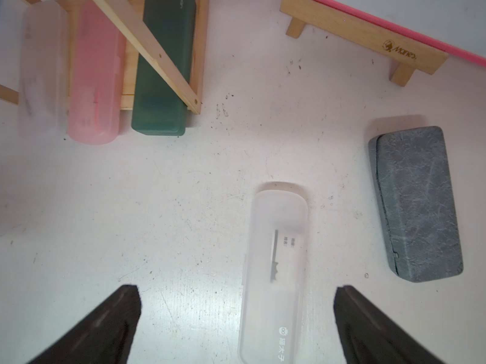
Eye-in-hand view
Suppose a robot drags the dark green case at (159, 110) a little to the left. Relative to the image, is that toward the centre or away from the centre?
Answer:
away from the centre
After the wrist spins the camera 360 degrees about its viewing axis, where does the pink case at (101, 42) appear, right or left?
Answer:
left
